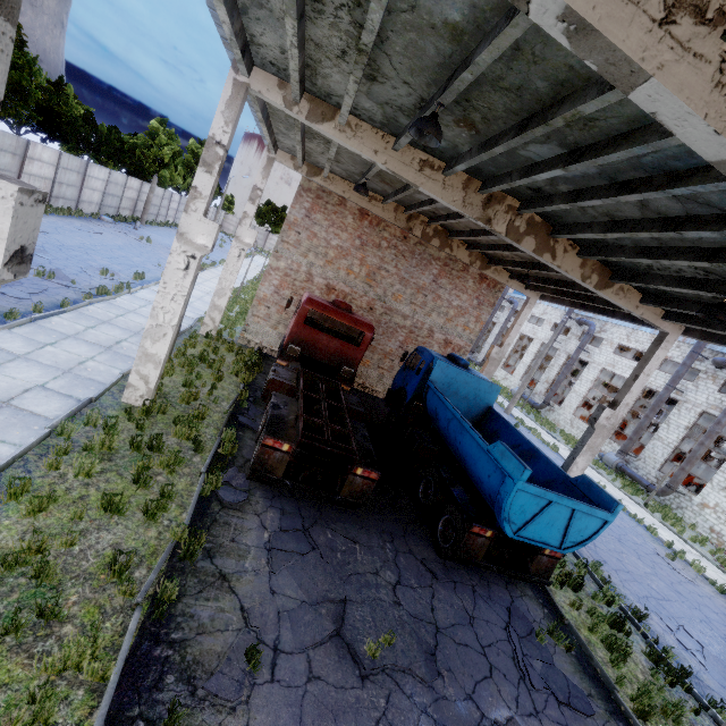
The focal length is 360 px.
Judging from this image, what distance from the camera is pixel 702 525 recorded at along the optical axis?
74.6 feet

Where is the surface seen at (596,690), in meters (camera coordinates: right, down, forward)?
(4.67, 6.56, 7.28)

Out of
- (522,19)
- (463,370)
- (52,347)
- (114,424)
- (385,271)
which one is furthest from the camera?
(385,271)

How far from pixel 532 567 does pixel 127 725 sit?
8.29 metres

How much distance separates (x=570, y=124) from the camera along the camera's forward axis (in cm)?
507

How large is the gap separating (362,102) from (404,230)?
30.7 ft

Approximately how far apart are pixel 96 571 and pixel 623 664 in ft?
34.6

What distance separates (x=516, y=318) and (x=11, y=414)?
18064 millimetres

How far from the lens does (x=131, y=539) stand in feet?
19.1

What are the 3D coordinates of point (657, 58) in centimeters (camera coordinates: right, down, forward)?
(221, -229, 272)

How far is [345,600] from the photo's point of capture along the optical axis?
21.4ft

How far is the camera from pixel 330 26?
16.5ft

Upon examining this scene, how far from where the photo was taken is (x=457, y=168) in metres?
7.59

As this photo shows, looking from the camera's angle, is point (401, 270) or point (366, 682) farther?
point (401, 270)

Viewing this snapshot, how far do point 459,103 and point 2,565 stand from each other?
9132 millimetres

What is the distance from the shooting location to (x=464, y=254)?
16109 mm

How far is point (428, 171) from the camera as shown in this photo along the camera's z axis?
27.3 ft

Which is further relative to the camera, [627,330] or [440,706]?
[627,330]

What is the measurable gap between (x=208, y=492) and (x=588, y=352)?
37.8 metres

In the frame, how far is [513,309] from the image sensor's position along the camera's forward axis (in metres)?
47.4

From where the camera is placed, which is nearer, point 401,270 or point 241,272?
point 401,270

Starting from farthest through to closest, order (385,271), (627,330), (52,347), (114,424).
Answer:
(627,330) > (385,271) > (52,347) > (114,424)

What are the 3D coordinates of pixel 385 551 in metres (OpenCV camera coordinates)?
(0.50, 4.27, 8.21)
